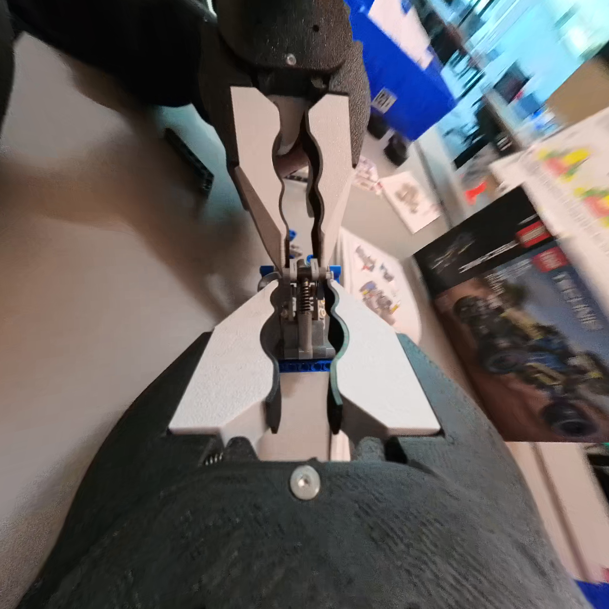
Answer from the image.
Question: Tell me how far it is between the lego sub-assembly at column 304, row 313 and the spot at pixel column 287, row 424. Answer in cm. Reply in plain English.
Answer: The estimated distance from the spot at pixel column 287, row 424 to the lego sub-assembly at column 304, row 313 is 9.1 cm.

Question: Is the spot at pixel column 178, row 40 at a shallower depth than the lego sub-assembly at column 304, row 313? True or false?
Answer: False.

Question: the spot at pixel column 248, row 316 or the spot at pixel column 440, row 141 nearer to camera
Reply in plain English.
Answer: Between the spot at pixel column 440, row 141 and the spot at pixel column 248, row 316, the nearer to the camera turns out to be the spot at pixel column 248, row 316.

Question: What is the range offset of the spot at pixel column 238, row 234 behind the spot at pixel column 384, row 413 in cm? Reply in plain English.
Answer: Along the depth axis, the spot at pixel column 238, row 234 lies beyond the spot at pixel column 384, row 413 by 15.7 cm.

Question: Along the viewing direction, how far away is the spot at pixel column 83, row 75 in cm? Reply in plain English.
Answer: From where the picture was taken, the spot at pixel column 83, row 75 is about 20.4 cm away.

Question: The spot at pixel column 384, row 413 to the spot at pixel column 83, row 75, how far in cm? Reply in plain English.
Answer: From the spot at pixel column 384, row 413 to the spot at pixel column 83, row 75 it is 32.0 cm.

